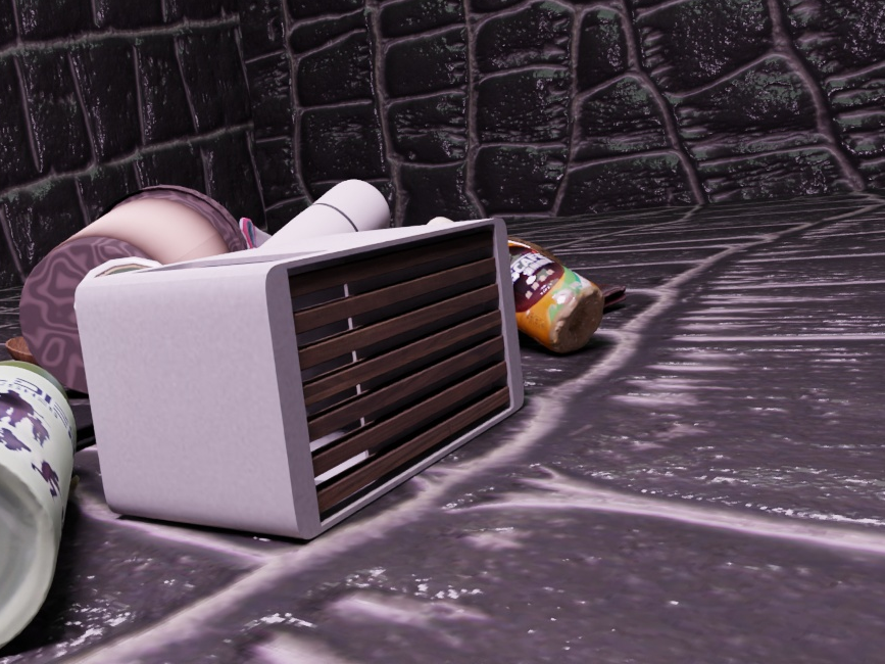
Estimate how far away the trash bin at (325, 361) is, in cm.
49.8
